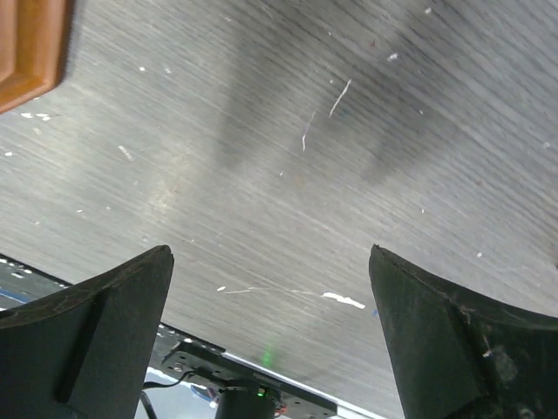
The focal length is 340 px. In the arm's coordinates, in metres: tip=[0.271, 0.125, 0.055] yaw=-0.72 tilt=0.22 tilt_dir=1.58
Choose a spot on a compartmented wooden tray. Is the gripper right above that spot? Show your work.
Compartmented wooden tray: pixel (33, 25)
Where the gripper would land: (282, 193)
Gap right in the image ≈ -0.095 m
Gap up in the image ≈ 0.081 m
Image right, in the arm's axes = (cos(yaw), sin(yaw)) = (cos(-0.72), sin(-0.72)) = (0.752, -0.659)
Image up, in the arm's axes = (-sin(yaw), cos(yaw)) = (0.659, 0.752)
Move = gap right · image right + gap up · image up = -0.095 · (0.752, -0.659) + 0.081 · (0.659, 0.752) = (-0.018, 0.124) m
New position = tip + move = (0.271, 0.125) + (-0.018, 0.124) = (0.253, 0.249) m
Length of the move = √((-0.018)² + 0.124²) = 0.125 m
Lined up (within 0.02 m)? 0.125 ≥ 0.02, so no
